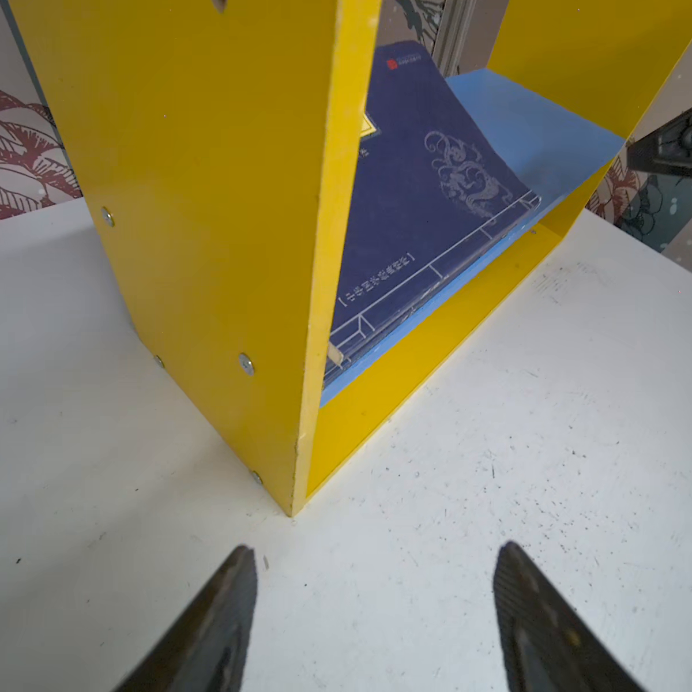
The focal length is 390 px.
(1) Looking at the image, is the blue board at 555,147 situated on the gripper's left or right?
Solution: right
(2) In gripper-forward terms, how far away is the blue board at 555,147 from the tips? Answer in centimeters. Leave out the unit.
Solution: 37.8
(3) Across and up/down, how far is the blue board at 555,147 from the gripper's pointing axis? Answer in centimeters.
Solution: right by 19.3 and up by 7.1
